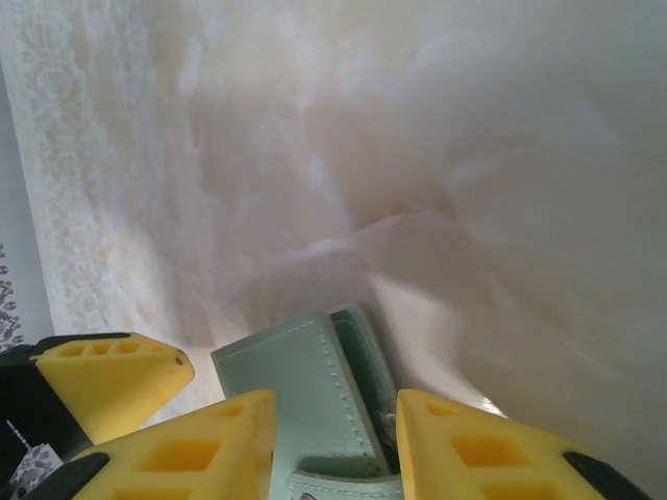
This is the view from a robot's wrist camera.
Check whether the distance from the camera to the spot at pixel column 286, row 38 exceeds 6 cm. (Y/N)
Y

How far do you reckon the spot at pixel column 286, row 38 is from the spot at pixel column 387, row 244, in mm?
around 68 mm

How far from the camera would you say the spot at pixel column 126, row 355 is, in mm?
around 183 mm

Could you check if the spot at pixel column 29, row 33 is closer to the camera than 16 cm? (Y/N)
N

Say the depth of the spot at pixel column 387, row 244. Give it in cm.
around 10.8 cm

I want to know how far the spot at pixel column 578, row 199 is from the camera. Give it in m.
around 0.073 m

